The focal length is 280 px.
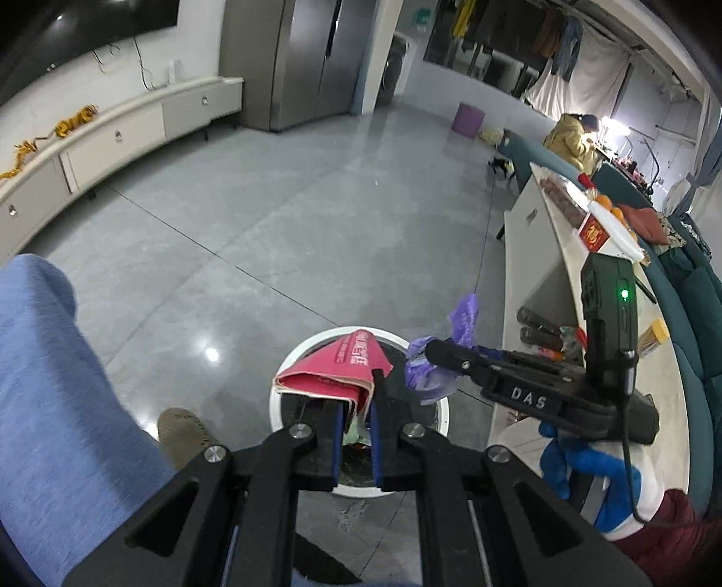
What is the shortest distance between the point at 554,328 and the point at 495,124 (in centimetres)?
316.5

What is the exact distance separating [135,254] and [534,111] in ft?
12.886

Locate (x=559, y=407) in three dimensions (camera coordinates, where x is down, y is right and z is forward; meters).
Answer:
(0.053, 0.104, 0.107)

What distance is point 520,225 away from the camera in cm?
87.1

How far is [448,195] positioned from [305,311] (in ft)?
3.552

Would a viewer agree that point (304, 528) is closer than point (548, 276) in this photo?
Yes

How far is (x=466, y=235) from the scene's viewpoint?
1158 millimetres

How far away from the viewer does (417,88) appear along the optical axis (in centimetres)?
265.1

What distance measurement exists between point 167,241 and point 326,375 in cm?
98.5

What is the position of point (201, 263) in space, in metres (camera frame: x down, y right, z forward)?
(-0.129, -0.492, 0.775)

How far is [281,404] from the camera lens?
34.8 centimetres

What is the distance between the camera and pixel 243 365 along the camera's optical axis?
0.621 meters

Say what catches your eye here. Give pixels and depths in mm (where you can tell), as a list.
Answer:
- shoe (185, 429): 434 mm
- purple wrapper (465, 315): 195 mm
- low white counter (532, 271): 673 mm
- white-rimmed bin (444, 415): 359 mm
- folded pink packet (334, 375): 110 mm
- blue-covered table (54, 384)

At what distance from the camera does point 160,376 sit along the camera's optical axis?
543 millimetres

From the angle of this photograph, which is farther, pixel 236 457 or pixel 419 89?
pixel 419 89

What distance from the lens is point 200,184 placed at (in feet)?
3.381

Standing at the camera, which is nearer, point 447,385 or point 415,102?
point 447,385

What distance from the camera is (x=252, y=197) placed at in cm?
102.6
